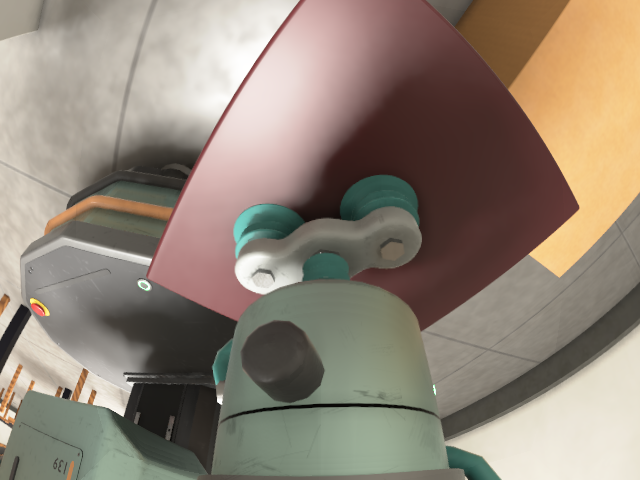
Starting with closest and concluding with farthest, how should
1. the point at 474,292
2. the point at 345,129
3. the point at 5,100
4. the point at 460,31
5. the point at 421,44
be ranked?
the point at 421,44, the point at 345,129, the point at 474,292, the point at 460,31, the point at 5,100

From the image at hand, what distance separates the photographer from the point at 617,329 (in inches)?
31.03

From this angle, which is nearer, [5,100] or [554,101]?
[554,101]

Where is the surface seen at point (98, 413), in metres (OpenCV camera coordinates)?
(-0.249, 0.195, 0.249)

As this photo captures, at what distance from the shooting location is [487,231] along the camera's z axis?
0.133 metres

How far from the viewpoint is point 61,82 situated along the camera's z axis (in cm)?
38.2

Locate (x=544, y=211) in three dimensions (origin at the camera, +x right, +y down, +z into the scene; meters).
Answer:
(0.110, -0.014, 0.125)

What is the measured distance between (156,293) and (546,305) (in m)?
1.033

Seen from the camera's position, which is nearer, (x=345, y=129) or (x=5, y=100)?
(x=345, y=129)

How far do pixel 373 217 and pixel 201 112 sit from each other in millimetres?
452

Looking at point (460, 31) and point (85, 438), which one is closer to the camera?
point (85, 438)

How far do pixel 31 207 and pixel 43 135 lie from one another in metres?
0.242

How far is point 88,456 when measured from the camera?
20.6 centimetres

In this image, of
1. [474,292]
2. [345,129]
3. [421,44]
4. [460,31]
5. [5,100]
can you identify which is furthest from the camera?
[5,100]

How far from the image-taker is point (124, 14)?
0.329 metres

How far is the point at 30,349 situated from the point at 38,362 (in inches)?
7.96

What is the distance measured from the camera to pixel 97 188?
0.422m

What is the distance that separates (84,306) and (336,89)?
0.490 meters

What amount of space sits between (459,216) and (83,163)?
673 millimetres

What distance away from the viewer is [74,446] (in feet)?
0.709

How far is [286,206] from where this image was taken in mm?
125

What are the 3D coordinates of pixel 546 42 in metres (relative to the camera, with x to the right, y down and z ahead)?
(0.204, -0.178, 0.187)

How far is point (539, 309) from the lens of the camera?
31.57 inches
